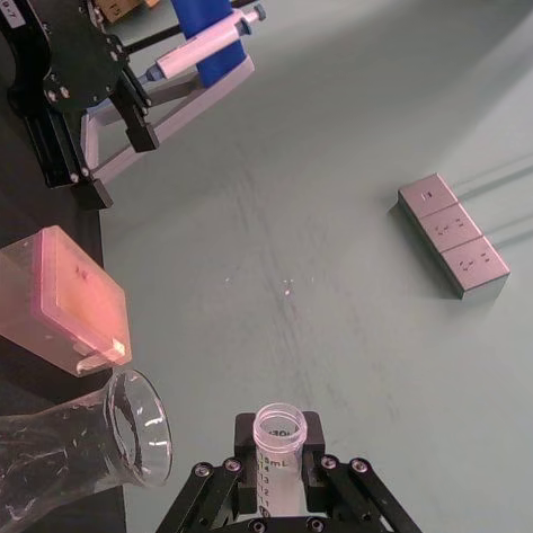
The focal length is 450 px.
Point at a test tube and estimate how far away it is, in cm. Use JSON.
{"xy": [280, 425], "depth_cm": 14.9}
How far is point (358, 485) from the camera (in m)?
0.129
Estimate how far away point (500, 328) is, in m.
0.748
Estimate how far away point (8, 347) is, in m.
0.339
